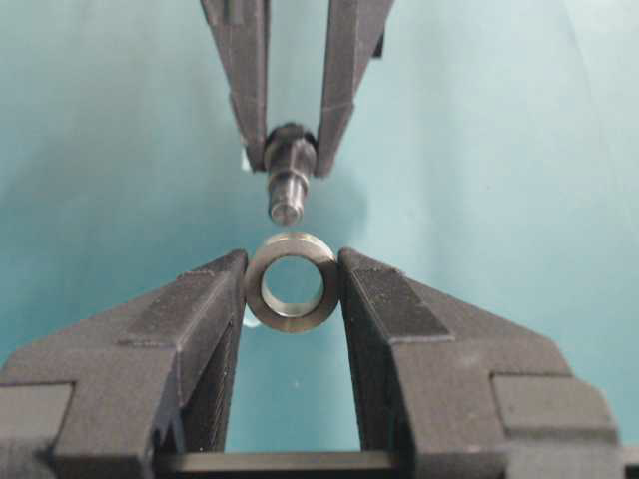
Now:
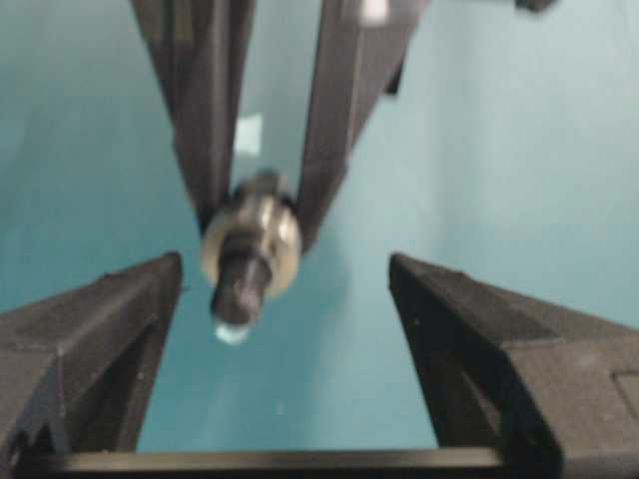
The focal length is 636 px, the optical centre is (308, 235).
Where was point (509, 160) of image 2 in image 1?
[494, 176]
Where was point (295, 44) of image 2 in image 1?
[304, 93]
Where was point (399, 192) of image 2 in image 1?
[401, 204]
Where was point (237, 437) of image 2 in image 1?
[272, 407]
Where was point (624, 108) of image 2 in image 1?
[590, 132]
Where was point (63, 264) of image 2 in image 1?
[116, 270]
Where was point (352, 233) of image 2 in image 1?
[363, 237]
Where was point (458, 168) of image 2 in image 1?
[451, 183]
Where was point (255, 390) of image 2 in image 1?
[286, 368]
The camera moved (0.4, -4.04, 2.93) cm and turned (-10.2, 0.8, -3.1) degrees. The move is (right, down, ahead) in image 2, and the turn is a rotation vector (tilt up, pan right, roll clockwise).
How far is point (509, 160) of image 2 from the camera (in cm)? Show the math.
In image 1: (494, 176)
Lens distortion: small
With the camera's turn undone = (494, 176) rotated by (10.2, -0.8, 3.1) degrees = (496, 70)
Parallax in y = 70 - 160 = -90 px
Pixels from centre = 70 - 235 = -165 px
Depth = (focal length * move down - pixels from centre * move ahead) / parallax = (636 * (-4.04) - (-165) * 2.93) / (-90) = (-2569.44 - (-483.45)) / (-90) = -2085.99 / (-90) = 23.2 cm
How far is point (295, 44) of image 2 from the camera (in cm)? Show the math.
In image 1: (304, 93)
Lens distortion: small
With the camera's turn undone = (304, 93) rotated by (10.2, -0.8, 3.1) degrees = (306, -32)
Parallax in y = -32 - 44 = -76 px
Pixels from centre = -32 - 235 = -267 px
Depth = (focal length * move down - pixels from centre * move ahead) / parallax = (636 * (-4.04) - (-267) * 2.93) / (-76) = (-2569.44 - (-782.31)) / (-76) = -1787.13 / (-76) = 23.5 cm
